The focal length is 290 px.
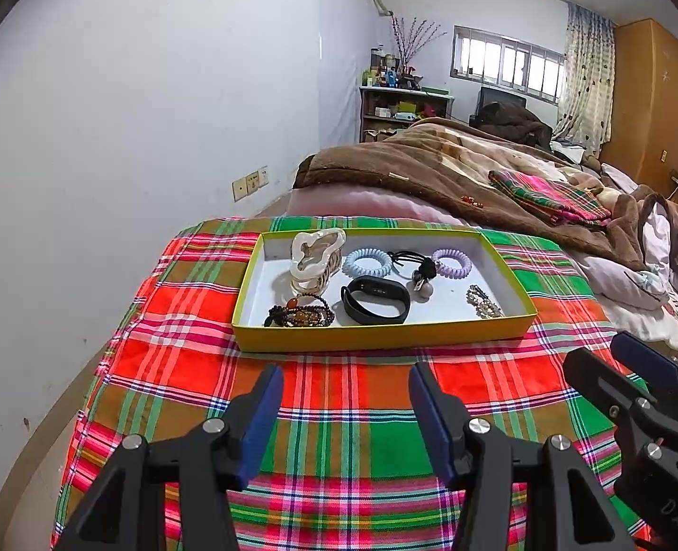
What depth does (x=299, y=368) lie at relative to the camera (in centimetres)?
22.6

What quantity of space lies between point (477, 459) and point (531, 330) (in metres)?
0.26

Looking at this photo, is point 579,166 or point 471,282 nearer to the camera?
point 471,282

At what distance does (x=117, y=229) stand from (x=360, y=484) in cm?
93.7

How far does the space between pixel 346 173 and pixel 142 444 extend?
565 millimetres

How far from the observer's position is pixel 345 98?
1857mm

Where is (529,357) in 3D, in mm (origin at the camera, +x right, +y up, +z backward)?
(182, -75, -226)

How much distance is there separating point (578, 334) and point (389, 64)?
2659 millimetres

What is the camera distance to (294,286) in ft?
0.93

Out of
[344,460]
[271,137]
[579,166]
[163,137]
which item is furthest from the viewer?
[579,166]

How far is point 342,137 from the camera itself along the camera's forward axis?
198.6cm

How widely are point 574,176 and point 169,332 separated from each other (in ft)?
4.81

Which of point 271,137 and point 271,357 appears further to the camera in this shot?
point 271,137

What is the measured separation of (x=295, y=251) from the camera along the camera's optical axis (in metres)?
0.29

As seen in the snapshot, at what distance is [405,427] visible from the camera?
18.4 centimetres

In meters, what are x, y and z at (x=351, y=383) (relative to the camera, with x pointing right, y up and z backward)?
(0.010, -0.083, -0.216)

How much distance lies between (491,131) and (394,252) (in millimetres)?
2106

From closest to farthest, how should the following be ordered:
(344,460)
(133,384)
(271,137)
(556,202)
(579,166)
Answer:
(344,460) < (133,384) < (556,202) < (271,137) < (579,166)

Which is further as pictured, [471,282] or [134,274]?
[134,274]

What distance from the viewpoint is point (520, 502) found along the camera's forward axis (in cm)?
12.4

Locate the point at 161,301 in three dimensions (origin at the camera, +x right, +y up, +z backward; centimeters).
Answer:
(-19.7, -2.6, -27.9)

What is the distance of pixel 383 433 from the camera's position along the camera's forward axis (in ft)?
0.59

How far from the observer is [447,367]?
22.5 centimetres
